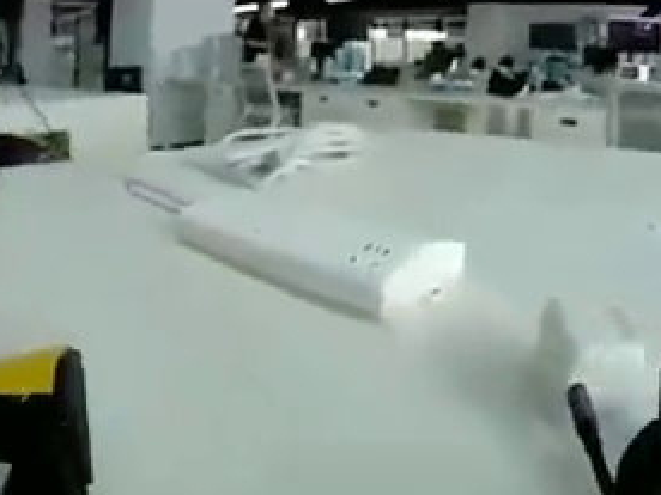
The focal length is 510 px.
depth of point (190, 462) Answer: 17 centimetres.
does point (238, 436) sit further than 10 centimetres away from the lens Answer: Yes.
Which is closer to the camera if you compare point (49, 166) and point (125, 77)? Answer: Point (49, 166).
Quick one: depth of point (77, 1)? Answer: 482 centimetres.
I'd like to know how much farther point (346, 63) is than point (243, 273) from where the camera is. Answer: 430 centimetres.
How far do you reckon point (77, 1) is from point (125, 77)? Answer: 149 centimetres.
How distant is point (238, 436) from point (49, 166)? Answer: 60 centimetres.
